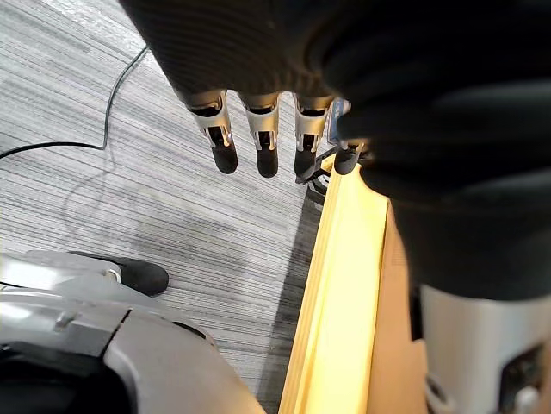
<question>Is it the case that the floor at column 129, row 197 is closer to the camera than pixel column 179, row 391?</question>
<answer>No.</answer>
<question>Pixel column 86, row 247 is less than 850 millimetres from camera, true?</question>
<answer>Yes.</answer>
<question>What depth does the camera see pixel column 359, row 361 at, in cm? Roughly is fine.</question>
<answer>Around 50 centimetres.</answer>
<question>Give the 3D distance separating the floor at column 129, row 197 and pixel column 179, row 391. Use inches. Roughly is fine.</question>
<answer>Around 21 inches.</answer>
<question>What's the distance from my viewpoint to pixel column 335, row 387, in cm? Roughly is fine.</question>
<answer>Around 47 centimetres.</answer>
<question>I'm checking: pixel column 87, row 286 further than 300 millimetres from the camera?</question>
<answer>No.</answer>
